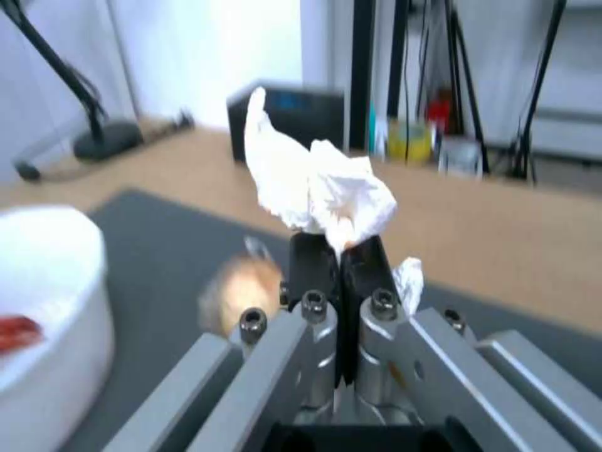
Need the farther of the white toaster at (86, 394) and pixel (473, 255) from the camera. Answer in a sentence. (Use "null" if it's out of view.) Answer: null
